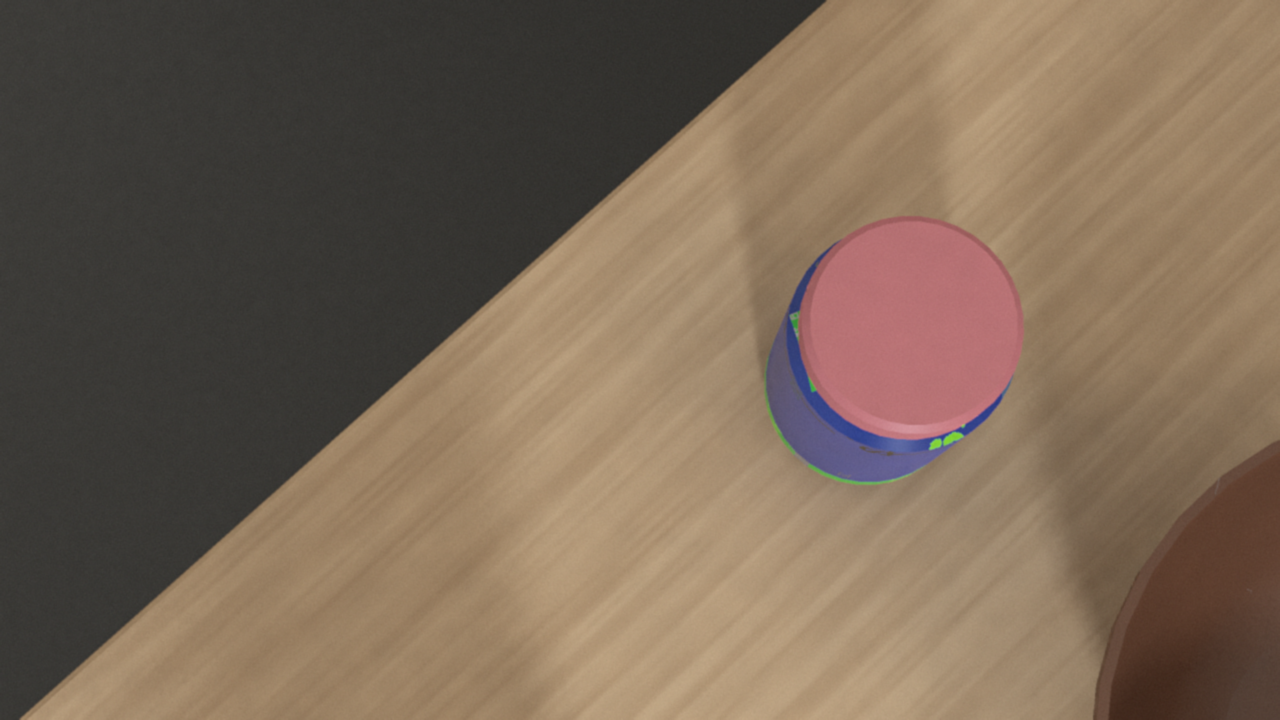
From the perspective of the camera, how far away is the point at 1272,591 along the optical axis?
0.559m

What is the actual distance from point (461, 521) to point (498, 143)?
72.7 cm

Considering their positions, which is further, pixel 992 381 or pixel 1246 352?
pixel 1246 352

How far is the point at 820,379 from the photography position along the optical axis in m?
0.471

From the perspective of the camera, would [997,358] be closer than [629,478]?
Yes

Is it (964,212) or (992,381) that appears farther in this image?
(964,212)

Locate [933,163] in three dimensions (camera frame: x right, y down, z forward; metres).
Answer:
(0.095, -0.064, 0.591)

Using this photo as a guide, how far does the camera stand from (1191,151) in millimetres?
592

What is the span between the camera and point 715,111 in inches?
23.38

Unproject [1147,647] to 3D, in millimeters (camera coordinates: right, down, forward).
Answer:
(149, 84, 536)

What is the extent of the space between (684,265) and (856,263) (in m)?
0.118

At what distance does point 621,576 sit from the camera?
568 millimetres

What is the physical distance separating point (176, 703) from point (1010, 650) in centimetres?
25.7

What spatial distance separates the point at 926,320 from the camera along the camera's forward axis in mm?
472

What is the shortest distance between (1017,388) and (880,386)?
124 millimetres

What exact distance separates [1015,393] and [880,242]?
0.408 feet

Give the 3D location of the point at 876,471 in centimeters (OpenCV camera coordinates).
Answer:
(6.9, 3.2, 53.1)

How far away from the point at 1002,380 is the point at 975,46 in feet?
0.553

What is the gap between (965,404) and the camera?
0.468 m

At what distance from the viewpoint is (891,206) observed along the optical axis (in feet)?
1.931

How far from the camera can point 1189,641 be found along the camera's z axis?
55.1cm
